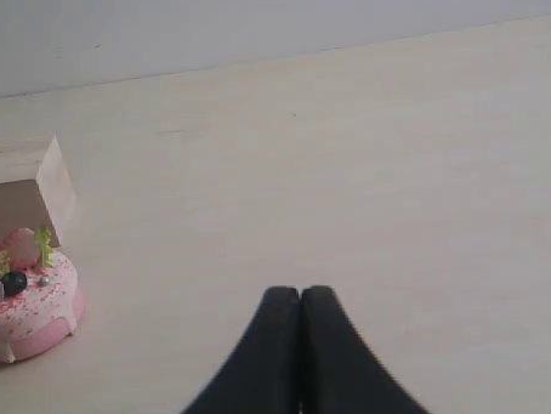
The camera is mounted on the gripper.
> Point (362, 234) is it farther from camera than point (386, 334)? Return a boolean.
True
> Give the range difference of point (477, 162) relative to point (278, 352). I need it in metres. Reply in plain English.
I'd say 0.368 m.
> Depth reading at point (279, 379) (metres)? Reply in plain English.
Around 0.084 m.
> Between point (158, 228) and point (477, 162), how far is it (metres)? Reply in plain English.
Best guess: 0.248 m.
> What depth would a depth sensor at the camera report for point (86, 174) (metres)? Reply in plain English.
That's 0.517 m.
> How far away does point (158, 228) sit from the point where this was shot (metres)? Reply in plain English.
That's 0.442 m.
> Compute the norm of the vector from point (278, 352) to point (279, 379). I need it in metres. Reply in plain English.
Approximately 0.007 m.
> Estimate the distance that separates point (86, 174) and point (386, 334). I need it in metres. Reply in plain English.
Best guess: 0.303 m.
